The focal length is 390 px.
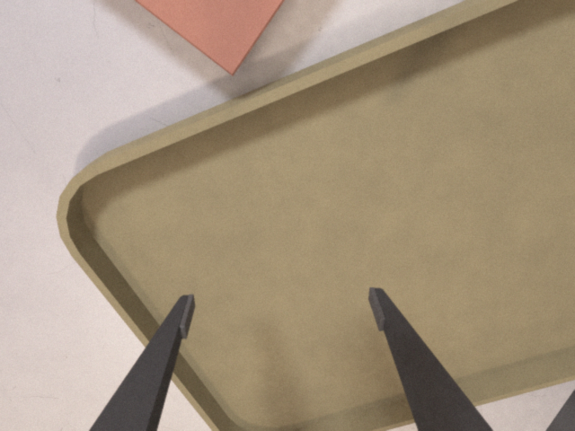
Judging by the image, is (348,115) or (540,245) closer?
(348,115)

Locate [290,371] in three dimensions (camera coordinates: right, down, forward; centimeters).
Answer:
(0.2, 10.7, 27.0)

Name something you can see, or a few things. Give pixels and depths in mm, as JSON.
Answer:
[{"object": "tray", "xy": [349, 212], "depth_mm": 212}]

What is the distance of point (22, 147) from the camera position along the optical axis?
7.59 inches

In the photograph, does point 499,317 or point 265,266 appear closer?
point 265,266

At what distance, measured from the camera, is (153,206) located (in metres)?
0.207

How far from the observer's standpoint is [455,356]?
0.268 m

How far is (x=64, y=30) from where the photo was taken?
0.555ft

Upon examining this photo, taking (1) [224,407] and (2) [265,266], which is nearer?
(2) [265,266]

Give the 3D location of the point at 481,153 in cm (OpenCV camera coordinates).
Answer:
(9.8, -3.2, 19.9)

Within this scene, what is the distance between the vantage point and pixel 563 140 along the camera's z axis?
197 millimetres

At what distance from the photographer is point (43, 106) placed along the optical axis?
18.4cm

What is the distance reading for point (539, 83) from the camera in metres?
0.184

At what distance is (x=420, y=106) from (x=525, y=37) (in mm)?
52

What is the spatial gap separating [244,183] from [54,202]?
0.335ft

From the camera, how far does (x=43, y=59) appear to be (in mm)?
174

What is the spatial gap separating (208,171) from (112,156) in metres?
0.045

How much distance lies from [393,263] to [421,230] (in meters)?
0.026
